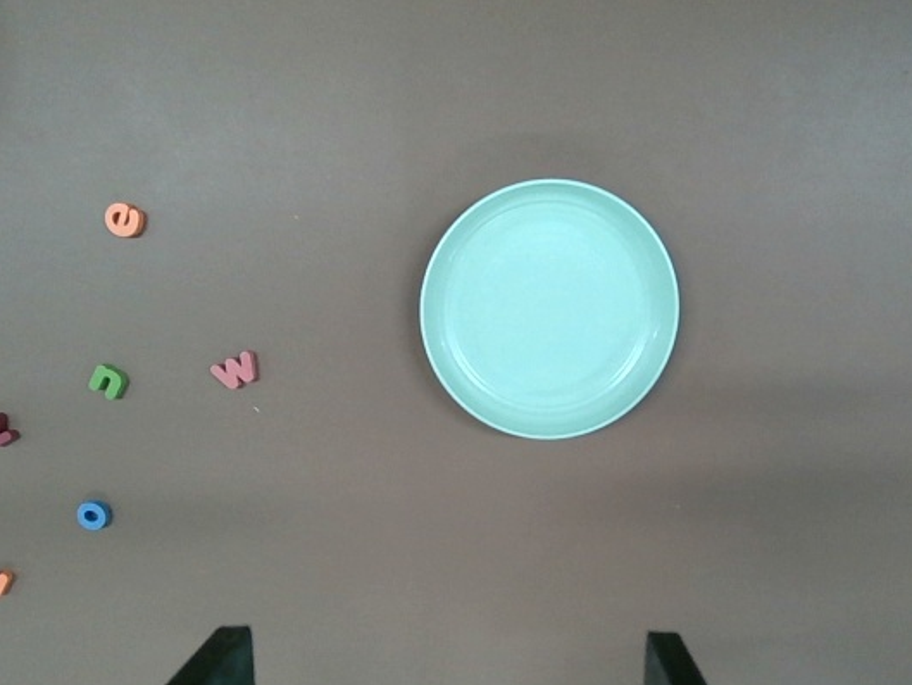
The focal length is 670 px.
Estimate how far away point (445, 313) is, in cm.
52.5
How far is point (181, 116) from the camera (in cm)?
49.9
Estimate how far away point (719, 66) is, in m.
0.492
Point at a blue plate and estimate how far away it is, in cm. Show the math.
Position in the image: (550, 289)
Opposite edges: (421, 308), (678, 308)
Span in the image = 678 - 421 = 257 px
Physical span ≈ 19.8 cm
Distance = focal length × physical span / span in the image = 670 × 19.8 / 257 = 51.6 cm
